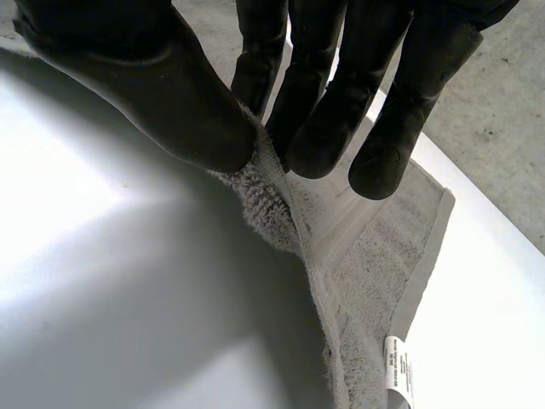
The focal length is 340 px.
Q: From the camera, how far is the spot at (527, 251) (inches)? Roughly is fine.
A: around 21 inches
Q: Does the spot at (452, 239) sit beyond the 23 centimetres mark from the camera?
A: yep
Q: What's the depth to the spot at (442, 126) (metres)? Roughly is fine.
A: around 0.63 metres
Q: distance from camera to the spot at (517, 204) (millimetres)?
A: around 579 millimetres
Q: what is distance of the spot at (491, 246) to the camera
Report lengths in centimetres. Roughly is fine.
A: around 49 centimetres
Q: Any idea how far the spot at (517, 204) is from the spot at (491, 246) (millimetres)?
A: around 153 millimetres
